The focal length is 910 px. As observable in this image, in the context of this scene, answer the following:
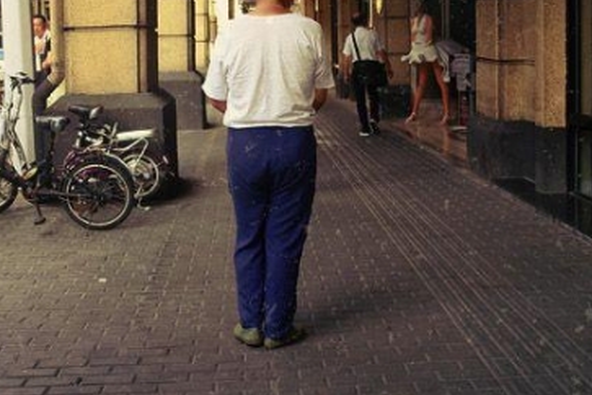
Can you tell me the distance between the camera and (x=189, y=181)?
9.66m

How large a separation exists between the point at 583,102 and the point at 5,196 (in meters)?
5.15

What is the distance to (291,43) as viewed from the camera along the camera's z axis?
14.4 ft

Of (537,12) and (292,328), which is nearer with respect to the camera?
(292,328)

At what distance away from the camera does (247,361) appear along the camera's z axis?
4.29 metres

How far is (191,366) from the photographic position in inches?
166

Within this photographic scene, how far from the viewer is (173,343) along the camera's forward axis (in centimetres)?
454

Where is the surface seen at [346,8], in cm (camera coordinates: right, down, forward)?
(123, -463, 2199)

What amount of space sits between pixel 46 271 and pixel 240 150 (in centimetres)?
228

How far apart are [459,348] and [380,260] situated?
5.98 ft

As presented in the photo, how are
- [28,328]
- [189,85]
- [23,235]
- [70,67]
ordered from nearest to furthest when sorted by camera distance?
[28,328]
[23,235]
[70,67]
[189,85]

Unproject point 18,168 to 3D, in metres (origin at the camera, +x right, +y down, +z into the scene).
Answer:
(-2.56, -0.27, 8.30)

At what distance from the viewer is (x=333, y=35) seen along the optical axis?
24.9 metres

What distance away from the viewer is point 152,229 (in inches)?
290

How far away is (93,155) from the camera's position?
7.35 meters

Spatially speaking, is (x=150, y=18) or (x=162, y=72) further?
(x=162, y=72)

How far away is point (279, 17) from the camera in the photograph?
440cm

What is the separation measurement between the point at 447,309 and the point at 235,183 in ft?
4.69

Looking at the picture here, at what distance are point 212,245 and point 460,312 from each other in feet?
7.79

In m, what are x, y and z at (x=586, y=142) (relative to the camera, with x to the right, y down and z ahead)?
(2.48, -0.47, 7.79)

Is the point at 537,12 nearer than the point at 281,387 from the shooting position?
No

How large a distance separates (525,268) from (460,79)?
10.9 m

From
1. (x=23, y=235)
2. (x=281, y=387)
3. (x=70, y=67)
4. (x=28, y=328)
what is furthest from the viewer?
(x=70, y=67)
